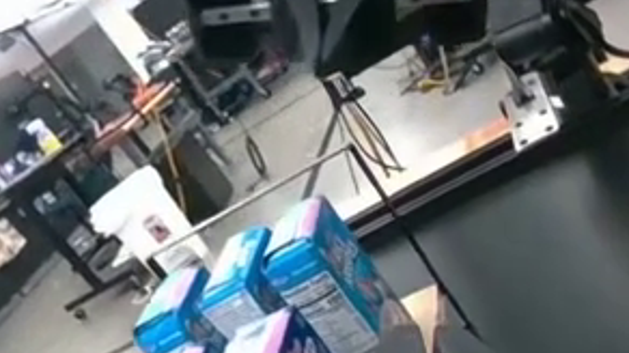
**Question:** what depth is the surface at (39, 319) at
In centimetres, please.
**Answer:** 512.1 centimeters

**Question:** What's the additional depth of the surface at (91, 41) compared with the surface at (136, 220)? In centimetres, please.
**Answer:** 138.3 centimeters

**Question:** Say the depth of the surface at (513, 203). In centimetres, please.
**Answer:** 67.0 centimeters

